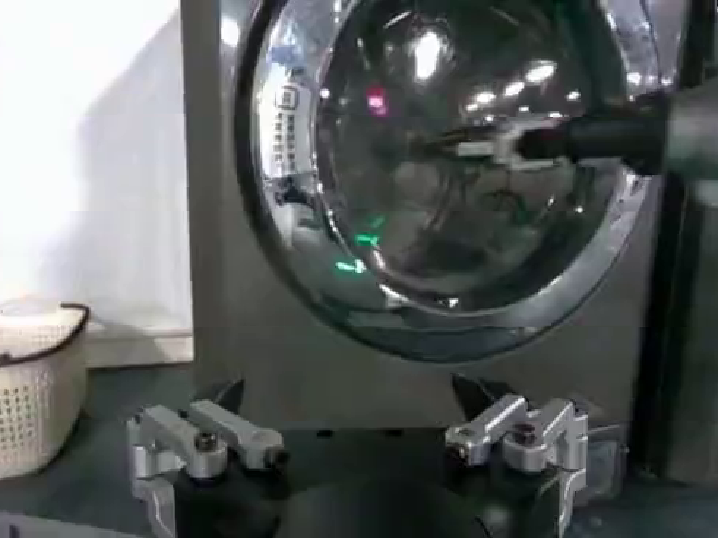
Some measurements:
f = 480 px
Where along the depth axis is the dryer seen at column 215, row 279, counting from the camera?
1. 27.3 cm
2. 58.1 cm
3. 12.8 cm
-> 2
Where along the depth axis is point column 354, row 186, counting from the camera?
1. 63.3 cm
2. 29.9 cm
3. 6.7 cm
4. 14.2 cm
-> 1
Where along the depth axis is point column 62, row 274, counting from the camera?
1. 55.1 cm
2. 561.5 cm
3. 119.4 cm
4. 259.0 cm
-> 3
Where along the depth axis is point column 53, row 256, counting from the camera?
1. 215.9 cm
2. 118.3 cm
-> 2
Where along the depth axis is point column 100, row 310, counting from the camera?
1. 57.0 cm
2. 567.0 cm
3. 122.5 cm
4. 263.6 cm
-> 3
